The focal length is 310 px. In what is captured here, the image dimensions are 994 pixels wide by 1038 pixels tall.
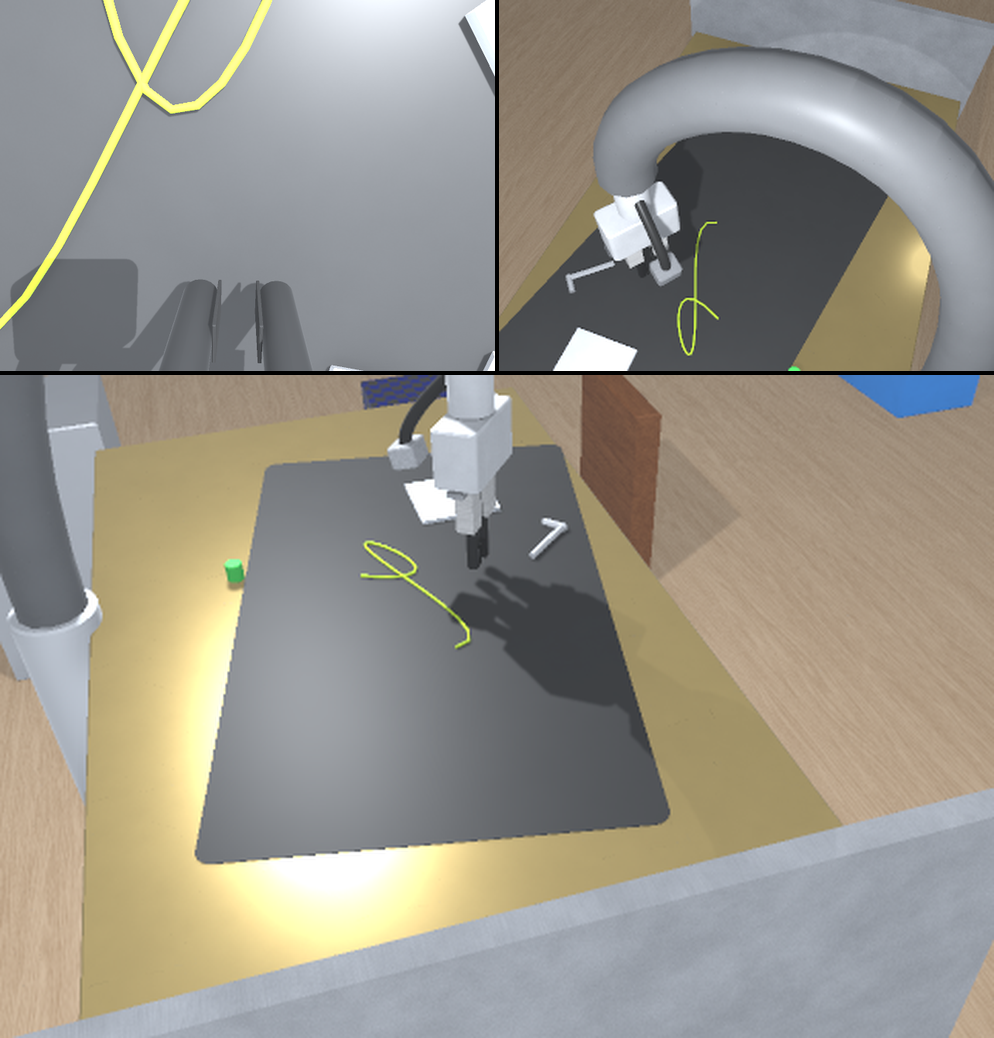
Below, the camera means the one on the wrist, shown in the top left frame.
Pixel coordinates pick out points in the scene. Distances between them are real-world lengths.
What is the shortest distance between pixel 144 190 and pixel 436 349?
14.4 cm

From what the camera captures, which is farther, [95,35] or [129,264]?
[129,264]

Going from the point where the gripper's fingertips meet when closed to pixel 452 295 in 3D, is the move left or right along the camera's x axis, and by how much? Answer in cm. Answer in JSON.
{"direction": "right", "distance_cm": 9.0}

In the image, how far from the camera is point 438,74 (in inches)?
4.31

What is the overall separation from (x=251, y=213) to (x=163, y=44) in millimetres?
68

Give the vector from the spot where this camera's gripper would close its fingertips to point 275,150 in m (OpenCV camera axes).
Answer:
(0.014, -0.054, 0.001)

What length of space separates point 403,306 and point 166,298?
0.102 meters

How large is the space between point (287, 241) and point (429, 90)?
7.6 centimetres

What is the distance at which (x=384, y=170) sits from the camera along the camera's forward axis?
0.118 metres

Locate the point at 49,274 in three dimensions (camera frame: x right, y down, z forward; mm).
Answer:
(-83, 37, 131)

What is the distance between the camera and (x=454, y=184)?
12.0 centimetres

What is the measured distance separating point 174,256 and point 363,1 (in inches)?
4.58

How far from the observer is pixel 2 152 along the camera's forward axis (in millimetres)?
118

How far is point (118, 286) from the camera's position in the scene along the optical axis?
0.132 metres

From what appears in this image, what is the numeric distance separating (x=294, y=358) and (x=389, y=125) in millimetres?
85

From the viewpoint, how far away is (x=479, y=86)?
4.35 inches

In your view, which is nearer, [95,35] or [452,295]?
[95,35]

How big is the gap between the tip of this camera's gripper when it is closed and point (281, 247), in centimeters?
2.6

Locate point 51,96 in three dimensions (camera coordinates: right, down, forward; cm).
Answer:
(-7.1, -3.2, 11.2)

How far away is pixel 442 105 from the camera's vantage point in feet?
0.368

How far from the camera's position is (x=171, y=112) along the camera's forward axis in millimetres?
111

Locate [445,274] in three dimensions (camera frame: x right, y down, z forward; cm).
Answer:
(8.2, 3.7, 13.0)

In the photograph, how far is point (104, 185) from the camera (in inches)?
4.75

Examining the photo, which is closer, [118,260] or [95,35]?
[95,35]
